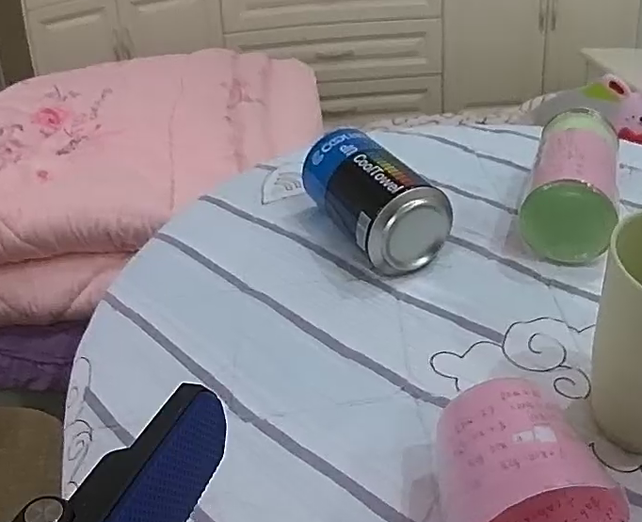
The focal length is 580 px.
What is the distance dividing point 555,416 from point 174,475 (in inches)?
6.36

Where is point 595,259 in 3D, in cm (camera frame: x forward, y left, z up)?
(36.7, -18.7, -0.1)

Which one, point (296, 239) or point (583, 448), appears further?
point (296, 239)

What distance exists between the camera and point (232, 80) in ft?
4.567

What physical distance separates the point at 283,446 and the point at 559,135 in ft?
0.960

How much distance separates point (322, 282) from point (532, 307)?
13.7 cm

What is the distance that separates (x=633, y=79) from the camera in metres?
1.356

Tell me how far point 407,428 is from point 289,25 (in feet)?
6.256

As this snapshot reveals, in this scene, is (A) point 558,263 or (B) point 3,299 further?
(B) point 3,299

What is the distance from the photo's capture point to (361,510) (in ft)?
0.791

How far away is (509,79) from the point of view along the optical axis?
204.3 centimetres

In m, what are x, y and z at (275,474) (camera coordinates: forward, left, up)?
(0.263, 0.025, -0.100)

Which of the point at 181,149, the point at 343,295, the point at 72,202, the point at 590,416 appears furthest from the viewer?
the point at 181,149

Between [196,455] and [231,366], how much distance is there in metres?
0.227

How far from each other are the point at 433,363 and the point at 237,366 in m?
0.111

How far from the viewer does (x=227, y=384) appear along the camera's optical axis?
1.040ft

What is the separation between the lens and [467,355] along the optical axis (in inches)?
12.38

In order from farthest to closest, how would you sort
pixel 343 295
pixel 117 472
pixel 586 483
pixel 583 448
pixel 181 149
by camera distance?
pixel 181 149 > pixel 343 295 > pixel 583 448 > pixel 586 483 > pixel 117 472

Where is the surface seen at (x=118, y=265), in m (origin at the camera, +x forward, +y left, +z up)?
(0.892, 0.327, -0.010)

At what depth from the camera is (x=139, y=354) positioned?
34.4cm

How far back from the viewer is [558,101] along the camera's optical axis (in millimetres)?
1417

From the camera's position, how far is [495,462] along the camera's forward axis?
0.631ft

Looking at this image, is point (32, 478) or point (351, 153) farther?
point (32, 478)
